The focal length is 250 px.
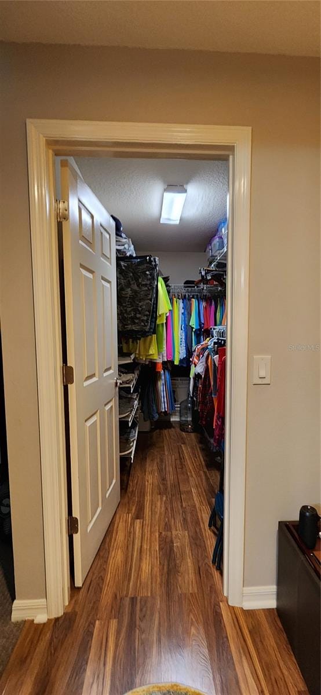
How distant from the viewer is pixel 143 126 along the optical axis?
100 centimetres

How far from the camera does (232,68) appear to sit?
3.31ft

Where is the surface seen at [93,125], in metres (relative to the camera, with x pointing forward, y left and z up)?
(1.00, 0.27, 0.89)

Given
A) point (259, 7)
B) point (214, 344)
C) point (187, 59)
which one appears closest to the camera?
point (259, 7)

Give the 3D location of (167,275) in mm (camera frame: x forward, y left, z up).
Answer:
(3572, -96, 1034)

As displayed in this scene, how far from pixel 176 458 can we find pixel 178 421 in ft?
3.17

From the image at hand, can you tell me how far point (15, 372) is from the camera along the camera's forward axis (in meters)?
1.06

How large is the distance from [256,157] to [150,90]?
1.66 feet

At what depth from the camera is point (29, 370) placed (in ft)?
3.49

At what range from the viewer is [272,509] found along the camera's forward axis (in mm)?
1162

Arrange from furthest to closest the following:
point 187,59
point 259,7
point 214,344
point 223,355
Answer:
1. point 214,344
2. point 223,355
3. point 187,59
4. point 259,7

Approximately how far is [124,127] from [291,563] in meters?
1.91

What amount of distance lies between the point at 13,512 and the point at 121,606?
0.68 m

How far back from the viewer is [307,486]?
3.83 feet

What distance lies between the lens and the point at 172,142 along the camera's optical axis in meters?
1.02

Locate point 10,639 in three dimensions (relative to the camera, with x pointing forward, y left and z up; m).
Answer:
(1.05, 0.63, -1.23)

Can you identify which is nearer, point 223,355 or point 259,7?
point 259,7

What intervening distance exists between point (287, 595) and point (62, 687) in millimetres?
924

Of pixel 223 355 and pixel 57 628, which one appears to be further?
pixel 223 355

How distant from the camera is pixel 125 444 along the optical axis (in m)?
2.08

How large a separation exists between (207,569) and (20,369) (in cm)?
144

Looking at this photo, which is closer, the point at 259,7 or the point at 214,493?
the point at 259,7

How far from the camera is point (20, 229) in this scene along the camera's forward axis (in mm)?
1020
